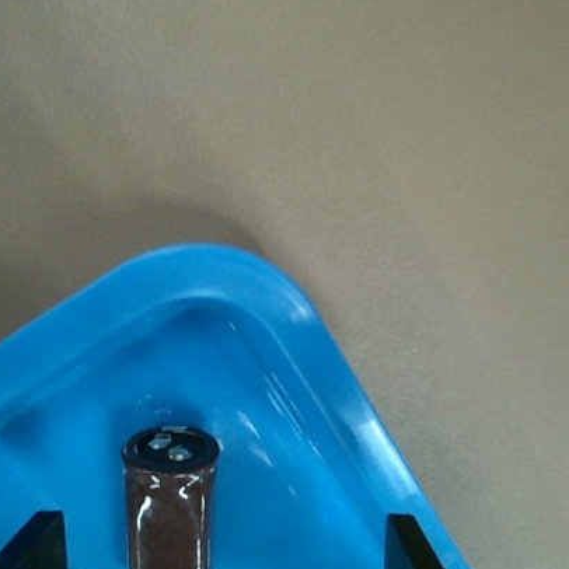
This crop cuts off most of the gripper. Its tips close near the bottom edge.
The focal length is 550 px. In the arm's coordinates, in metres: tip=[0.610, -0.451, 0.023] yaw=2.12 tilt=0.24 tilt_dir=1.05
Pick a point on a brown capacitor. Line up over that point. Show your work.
Brown capacitor: at (168, 529)
Going straight down, the gripper lands at: (220, 490)
Gap right in the image ≈ -0.017 m
Gap up in the image ≈ 0.005 m, ignoring height (the point only appears below the landing spot because of the viewpoint)
Image right, in the arm's axes = (cos(yaw), sin(yaw)) = (cos(2.12), sin(2.12)) = (-0.522, 0.853)
Image up, in the arm's axes = (-sin(yaw), cos(yaw)) = (-0.853, -0.522)
Move = gap right × image right + gap up × image up = -0.017 × (-0.522, 0.853) + 0.005 × (-0.853, -0.522) = (0.005, -0.017) m
New position = tip + move = (0.610, -0.451) + (0.005, -0.017) = (0.615, -0.468) m
Length of the move = √(0.005² + (-0.017)²) = 0.018 m
Lined up to begin with (within 0.02 m)? 0.018 < 0.02, so yes
